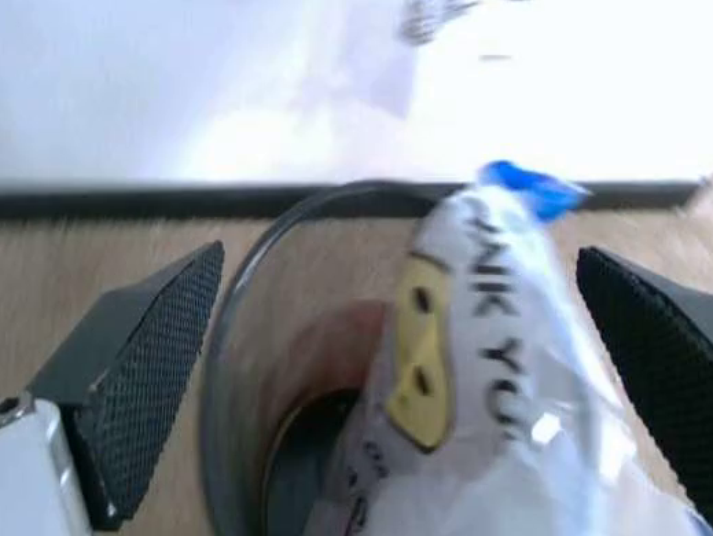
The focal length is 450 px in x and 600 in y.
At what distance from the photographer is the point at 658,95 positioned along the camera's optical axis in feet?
1.88

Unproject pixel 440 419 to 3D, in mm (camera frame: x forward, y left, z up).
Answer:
(284, -53, -73)

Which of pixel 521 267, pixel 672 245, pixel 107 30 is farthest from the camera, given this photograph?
pixel 672 245

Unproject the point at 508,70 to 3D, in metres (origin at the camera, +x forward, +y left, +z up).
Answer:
(0.505, -0.176, 0.170)

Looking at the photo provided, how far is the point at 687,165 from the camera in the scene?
69.4cm

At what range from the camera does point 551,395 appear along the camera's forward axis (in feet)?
0.80

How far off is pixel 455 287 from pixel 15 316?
1.627ft

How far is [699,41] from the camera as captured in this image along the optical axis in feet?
1.71

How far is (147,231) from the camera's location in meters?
0.57

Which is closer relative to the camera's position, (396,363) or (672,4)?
(396,363)

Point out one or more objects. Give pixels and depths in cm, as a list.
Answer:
- garbage bag [478,375]: 26.6 cm

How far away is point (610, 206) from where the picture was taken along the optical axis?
0.72m

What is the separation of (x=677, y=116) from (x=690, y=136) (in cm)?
5.7

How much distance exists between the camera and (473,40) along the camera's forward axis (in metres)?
0.47

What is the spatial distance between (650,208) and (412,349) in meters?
0.63

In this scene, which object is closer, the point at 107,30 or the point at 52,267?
the point at 107,30

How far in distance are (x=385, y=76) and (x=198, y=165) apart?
25.7 centimetres

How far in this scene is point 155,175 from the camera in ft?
1.71
